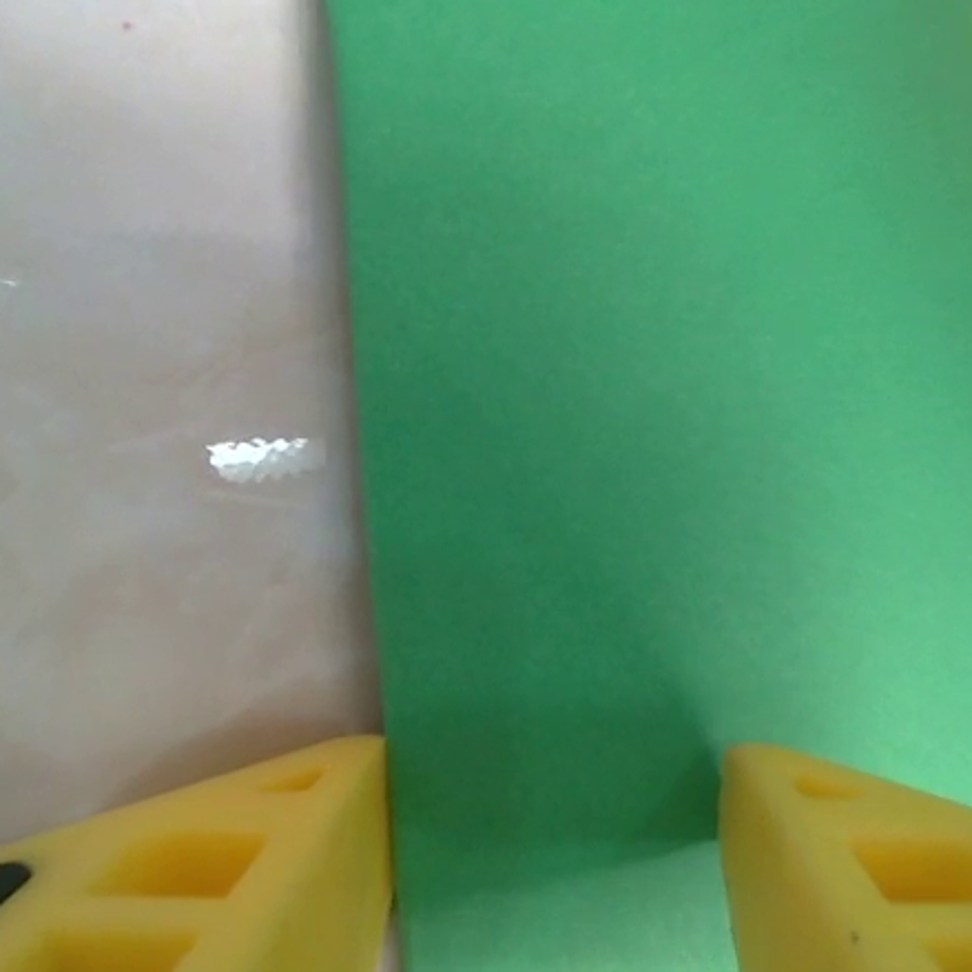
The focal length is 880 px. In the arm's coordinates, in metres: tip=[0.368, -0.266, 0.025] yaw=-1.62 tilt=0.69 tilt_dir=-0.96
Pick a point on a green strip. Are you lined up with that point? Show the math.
Green strip: at (698, 368)
Where the gripper would land if lowered straight down: (522, 758)
Gap right in the image ≈ 0.025 m
Gap up in the image ≈ 0.045 m
Image right, in the arm's axes = (cos(yaw), sin(yaw)) = (cos(-1.62), sin(-1.62)) = (-0.049, -0.999)
Image up, in the arm's axes = (-sin(yaw), cos(yaw)) = (0.999, -0.049)
Move = gap right × image right + gap up × image up = 0.025 × (-0.049, -0.999) + 0.045 × (0.999, -0.049) = (0.044, -0.027) m
Target = tip + move = (0.368, -0.266) + (0.044, -0.027) = (0.412, -0.293) m
Distance to move = √(0.044² + (-0.027)²) = 0.052 m
Lined up (within 0.02 m)? 0.052 ≥ 0.02, so no
